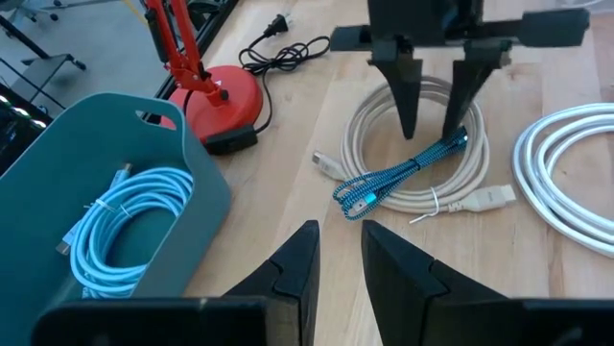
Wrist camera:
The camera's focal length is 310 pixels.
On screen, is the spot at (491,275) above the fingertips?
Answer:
no
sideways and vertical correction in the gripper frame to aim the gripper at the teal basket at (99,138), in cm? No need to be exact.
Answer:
left: 26, then down: 3
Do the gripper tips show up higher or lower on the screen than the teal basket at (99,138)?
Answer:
lower
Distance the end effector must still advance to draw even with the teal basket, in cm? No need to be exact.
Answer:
26
